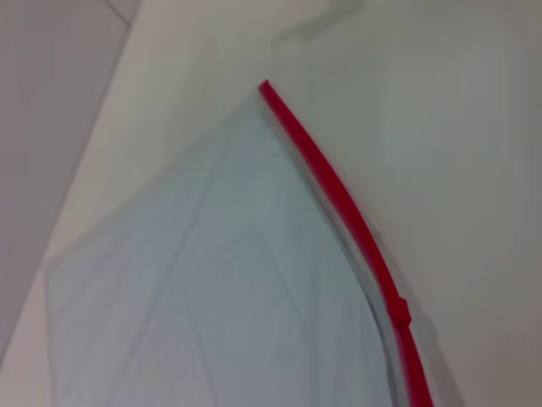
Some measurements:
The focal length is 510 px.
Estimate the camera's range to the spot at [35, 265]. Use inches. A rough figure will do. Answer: about 19 inches
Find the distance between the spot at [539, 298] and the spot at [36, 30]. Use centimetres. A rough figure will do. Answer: about 47 centimetres
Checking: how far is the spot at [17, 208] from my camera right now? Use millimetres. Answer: about 462 millimetres
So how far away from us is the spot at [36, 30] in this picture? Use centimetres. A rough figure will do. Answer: about 48 centimetres
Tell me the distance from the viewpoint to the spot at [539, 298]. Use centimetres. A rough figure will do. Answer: about 20 centimetres
